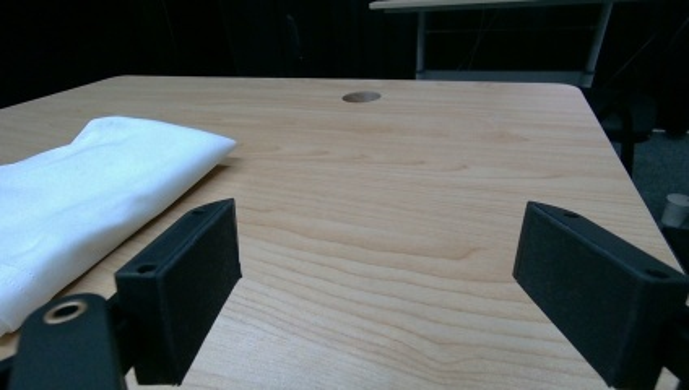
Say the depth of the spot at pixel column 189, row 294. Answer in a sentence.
It's 7.3 cm away.

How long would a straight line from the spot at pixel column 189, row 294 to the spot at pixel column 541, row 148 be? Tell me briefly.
Close to 29.6 cm.

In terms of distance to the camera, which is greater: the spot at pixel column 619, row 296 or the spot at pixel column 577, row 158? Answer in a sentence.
The farther one is the spot at pixel column 577, row 158.

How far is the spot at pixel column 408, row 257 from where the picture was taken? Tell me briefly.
Depth: 19.2 cm.

